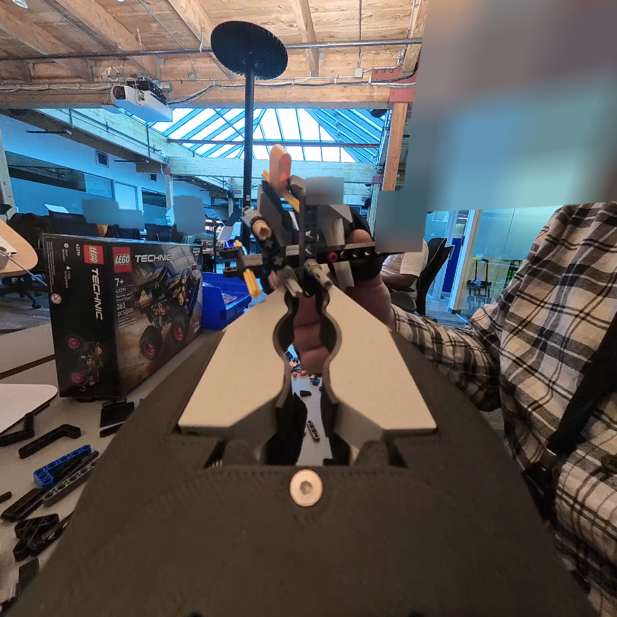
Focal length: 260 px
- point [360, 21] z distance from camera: 9.9 ft
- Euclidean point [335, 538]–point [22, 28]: 19.8 ft
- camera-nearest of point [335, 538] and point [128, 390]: point [335, 538]
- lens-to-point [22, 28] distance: 10.8 ft
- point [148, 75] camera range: 13.0 ft
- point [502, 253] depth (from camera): 11.6 ft
